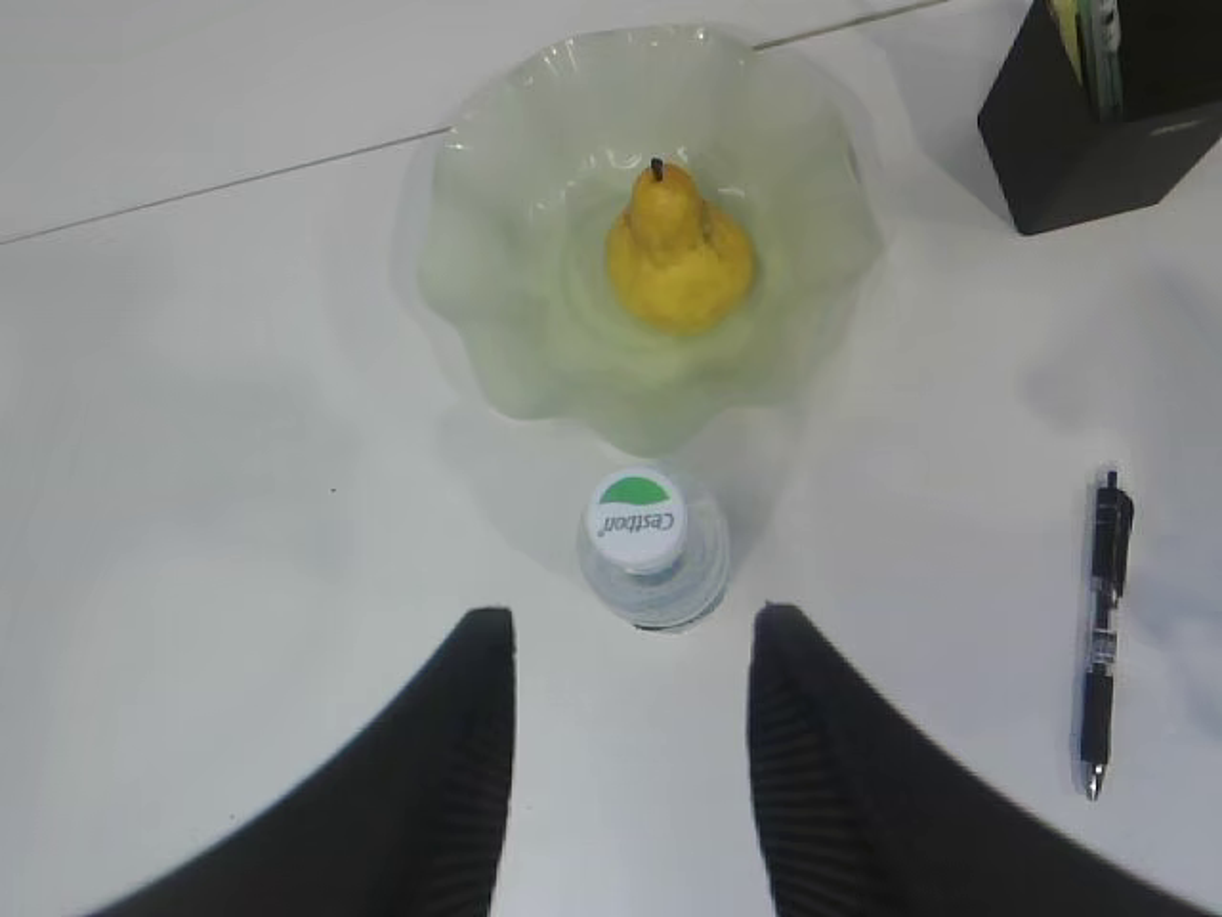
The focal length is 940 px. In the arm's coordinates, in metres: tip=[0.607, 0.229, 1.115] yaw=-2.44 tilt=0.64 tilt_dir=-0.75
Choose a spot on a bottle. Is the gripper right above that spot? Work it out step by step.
Bottle: pixel (652, 535)
Spot straight below the gripper: (682, 681)
Error right in the picture ≈ -0.006 m
Error up in the picture ≈ 0.043 m
Picture right, in the arm's axes = (cos(yaw), sin(yaw)) = (cos(-2.44), sin(-2.44)) = (-0.764, -0.645)
Picture up, in the arm's axes = (-sin(yaw), cos(yaw)) = (0.645, -0.764)
Move = error right · picture right + error up · picture up = -0.006 · (-0.764, -0.645) + 0.043 · (0.645, -0.764) = (0.032, -0.029) m
New position = tip + move = (0.607, 0.229) + (0.032, -0.029) = (0.639, 0.200) m
Length of the move = √(0.032² + (-0.029)²) = 0.043 m
Lined up (within 0.02 m)? 0.043 ≥ 0.02, so no
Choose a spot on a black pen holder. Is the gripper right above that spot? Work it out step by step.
Black pen holder: pixel (1072, 167)
Spot straight below the gripper: (682, 681)
Error right in the picture ≈ 0.175 m
Error up in the picture ≈ 0.221 m
Picture right, in the arm's axes = (cos(yaw), sin(yaw)) = (cos(-2.44), sin(-2.44)) = (-0.764, -0.645)
Picture up, in the arm's axes = (-sin(yaw), cos(yaw)) = (0.645, -0.764)
Move = error right · picture right + error up · picture up = 0.175 · (-0.764, -0.645) + 0.221 · (0.645, -0.764) = (0.009, -0.282) m
New position = tip + move = (0.607, 0.229) + (0.009, -0.282) = (0.616, -0.053) m
Length of the move = √(0.009² + (-0.282)²) = 0.282 m
Lined up (within 0.02 m)? 0.282 ≥ 0.02, so no
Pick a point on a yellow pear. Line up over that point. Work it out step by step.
Yellow pear: pixel (680, 258)
Spot straight below the gripper: (682, 681)
Error right in the picture ≈ 0.002 m
Error up in the picture ≈ 0.187 m
Picture right, in the arm's axes = (cos(yaw), sin(yaw)) = (cos(-2.44), sin(-2.44)) = (-0.764, -0.645)
Picture up, in the arm's axes = (-sin(yaw), cos(yaw)) = (0.645, -0.764)
Move = error right · picture right + error up · picture up = 0.002 · (-0.764, -0.645) + 0.187 · (0.645, -0.764) = (0.119, -0.144) m
New position = tip + move = (0.607, 0.229) + (0.119, -0.144) = (0.726, 0.085) m
Length of the move = √(0.119² + (-0.144)²) = 0.187 m
Lined up already (within 0.02 m)? 0.187 ≥ 0.02, so no
